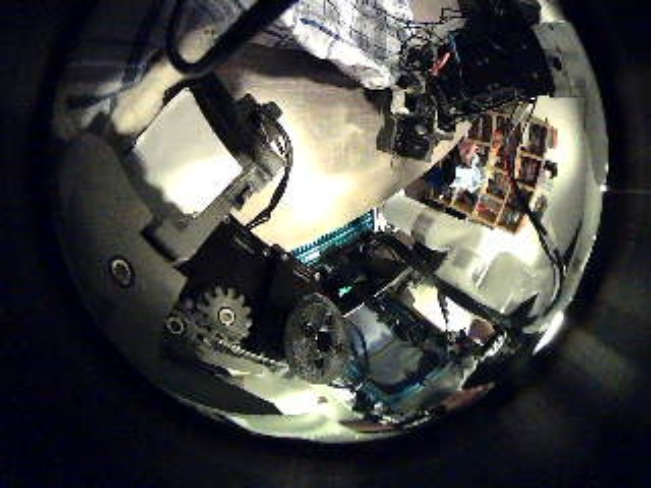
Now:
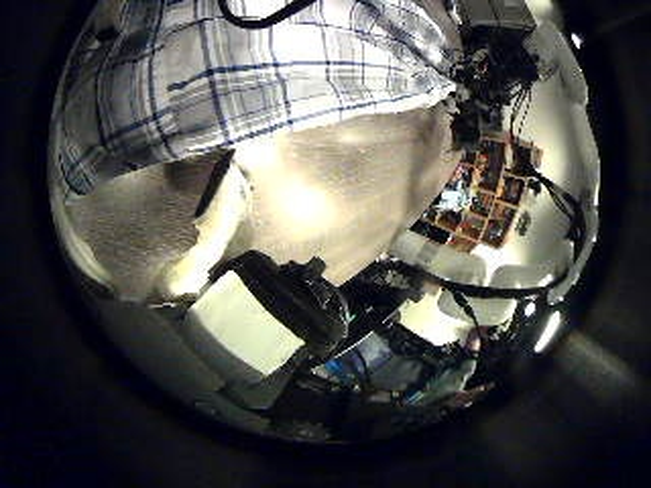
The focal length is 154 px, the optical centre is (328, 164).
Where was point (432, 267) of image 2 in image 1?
[429, 236]
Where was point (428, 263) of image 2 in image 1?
[425, 231]
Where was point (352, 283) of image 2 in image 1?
[349, 253]
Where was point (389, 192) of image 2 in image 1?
[359, 138]
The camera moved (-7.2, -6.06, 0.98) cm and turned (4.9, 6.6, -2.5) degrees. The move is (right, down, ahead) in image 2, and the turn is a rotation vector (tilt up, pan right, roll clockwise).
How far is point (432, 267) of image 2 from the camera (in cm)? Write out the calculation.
Match in image 1: (429, 236)
Lens distortion: too large to triangulate
Depth by eye ≈ 29.4 cm
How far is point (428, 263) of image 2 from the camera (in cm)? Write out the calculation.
Match in image 1: (425, 231)
Lens distortion: too large to triangulate
Depth by eye ≈ 30.6 cm
